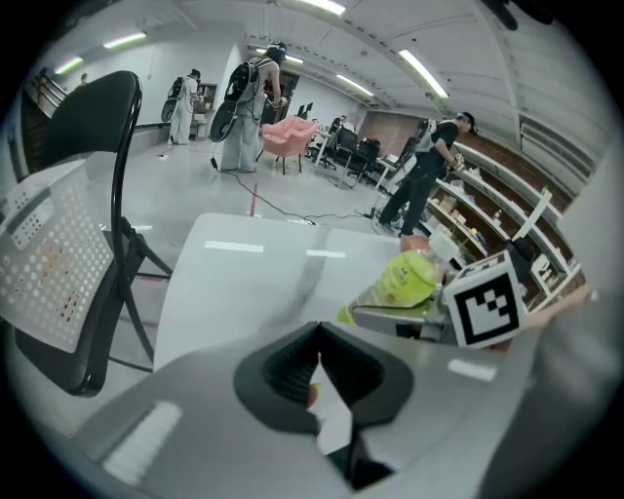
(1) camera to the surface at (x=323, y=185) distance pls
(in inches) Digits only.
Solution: 84.8
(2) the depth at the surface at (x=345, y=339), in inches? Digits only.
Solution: 3.1
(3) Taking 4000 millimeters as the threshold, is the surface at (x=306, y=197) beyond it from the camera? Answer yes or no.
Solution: No
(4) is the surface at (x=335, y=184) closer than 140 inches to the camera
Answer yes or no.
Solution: Yes
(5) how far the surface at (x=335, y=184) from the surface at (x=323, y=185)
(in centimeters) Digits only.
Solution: 43.7
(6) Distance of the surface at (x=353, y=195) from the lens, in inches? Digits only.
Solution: 93.0
